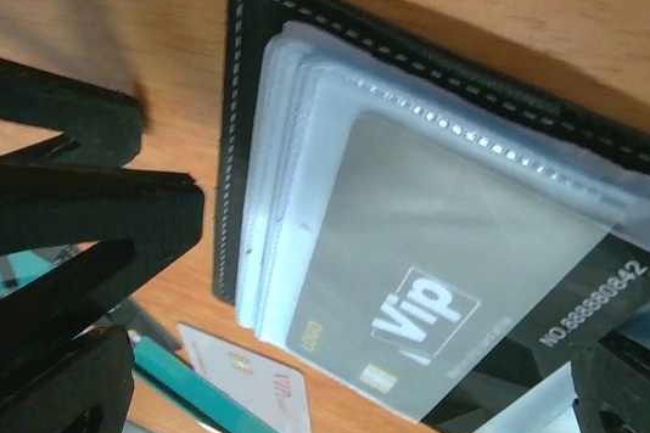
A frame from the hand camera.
What's the depth of the white card seen at (262, 384) in this frame?
The depth is 7.2 in.
What's the depth of the black Vip card seen at (446, 269) in this frame?
The depth is 3.4 in.
The white card seen at (262, 384): does the gripper go up or down in its camera picture to point straight at it?
I'd say down.
Before grasping, in my camera's picture, do I need to go up or down to point straight at the black Vip card seen at (446, 269)?
It has to go up to point at the black Vip card seen at (446, 269).
Is the white card seen at (262, 384) right of the gripper or left of it?
Easy: left.
